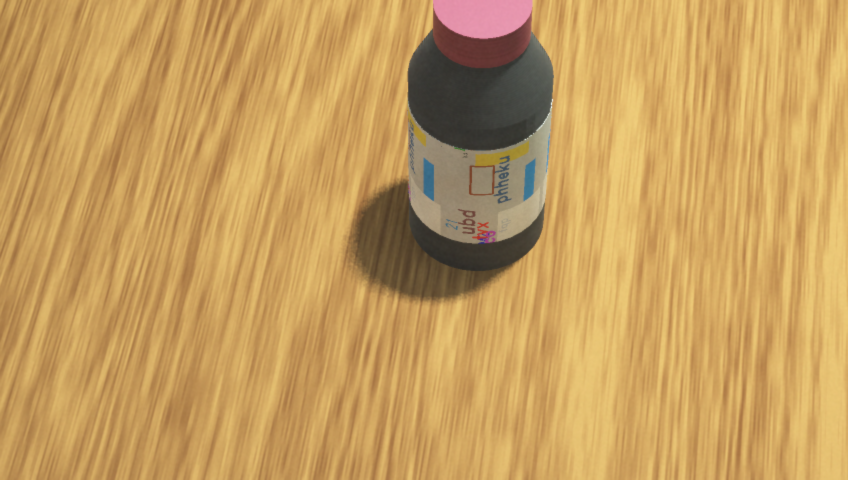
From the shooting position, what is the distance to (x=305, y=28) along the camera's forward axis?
0.780 metres

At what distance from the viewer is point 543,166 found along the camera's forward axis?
0.690 metres

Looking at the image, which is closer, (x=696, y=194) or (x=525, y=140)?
(x=525, y=140)

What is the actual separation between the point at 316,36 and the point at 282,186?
71 millimetres

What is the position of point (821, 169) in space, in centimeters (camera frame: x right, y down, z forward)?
(13.7, -2.4, 73.9)

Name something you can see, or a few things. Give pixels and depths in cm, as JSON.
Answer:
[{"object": "bottle", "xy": [479, 134], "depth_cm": 65.7}]

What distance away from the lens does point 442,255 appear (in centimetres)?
71.0

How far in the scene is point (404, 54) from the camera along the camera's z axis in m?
0.773

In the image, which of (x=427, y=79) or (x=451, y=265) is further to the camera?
(x=451, y=265)

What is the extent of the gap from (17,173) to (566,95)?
7.64 inches

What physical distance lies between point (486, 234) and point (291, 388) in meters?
0.081

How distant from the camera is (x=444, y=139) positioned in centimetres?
66.4

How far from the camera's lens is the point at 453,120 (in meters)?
0.656

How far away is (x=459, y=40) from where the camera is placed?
2.095ft

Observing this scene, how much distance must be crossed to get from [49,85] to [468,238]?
0.171 metres

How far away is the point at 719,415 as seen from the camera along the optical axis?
2.220ft

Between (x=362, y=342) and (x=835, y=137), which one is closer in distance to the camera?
(x=362, y=342)

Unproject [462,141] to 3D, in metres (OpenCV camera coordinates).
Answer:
(0.012, -0.030, 0.661)
